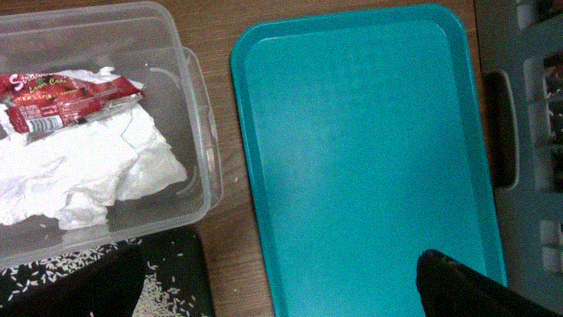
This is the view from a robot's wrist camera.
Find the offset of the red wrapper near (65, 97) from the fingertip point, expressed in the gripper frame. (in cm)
Roughly 21.6 cm left, 0.4 cm up and 21.0 cm forward.
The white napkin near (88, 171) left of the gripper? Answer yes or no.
Yes.
